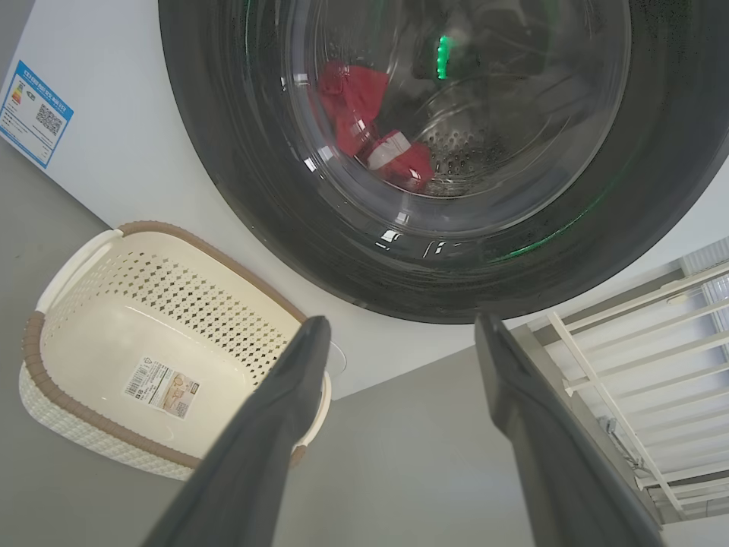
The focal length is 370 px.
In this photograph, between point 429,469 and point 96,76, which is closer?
point 96,76

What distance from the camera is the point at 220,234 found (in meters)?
0.472

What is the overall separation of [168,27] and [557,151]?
36.4 cm

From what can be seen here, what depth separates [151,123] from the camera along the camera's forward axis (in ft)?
1.338

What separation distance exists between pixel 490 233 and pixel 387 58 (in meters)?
0.223

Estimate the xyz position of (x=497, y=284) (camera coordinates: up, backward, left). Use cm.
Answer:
(-1.3, -38.7, -14.5)

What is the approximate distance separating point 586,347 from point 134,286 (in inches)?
69.79

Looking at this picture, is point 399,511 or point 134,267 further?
point 399,511

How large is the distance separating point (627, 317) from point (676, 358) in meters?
0.292

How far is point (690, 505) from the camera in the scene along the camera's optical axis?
6.162 ft

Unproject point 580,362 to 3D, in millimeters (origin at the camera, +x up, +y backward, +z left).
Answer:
(-419, -1613, -1018)

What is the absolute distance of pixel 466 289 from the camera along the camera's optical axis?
0.398 m

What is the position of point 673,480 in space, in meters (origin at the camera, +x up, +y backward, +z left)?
(-1.195, -1.837, -1.782)

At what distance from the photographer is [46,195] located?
49.2 centimetres

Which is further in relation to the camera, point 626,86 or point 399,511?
point 399,511

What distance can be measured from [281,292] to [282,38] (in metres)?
0.293

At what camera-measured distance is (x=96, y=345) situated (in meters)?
0.451

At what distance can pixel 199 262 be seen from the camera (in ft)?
1.547

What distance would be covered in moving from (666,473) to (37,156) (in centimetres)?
283.1

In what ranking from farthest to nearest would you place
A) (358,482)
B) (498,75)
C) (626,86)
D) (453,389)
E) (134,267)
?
1. (453,389)
2. (358,482)
3. (134,267)
4. (498,75)
5. (626,86)

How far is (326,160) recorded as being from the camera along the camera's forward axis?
40.7 cm

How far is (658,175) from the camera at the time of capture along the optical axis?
286mm

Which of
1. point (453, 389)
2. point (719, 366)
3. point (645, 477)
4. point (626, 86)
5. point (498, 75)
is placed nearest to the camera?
point (626, 86)
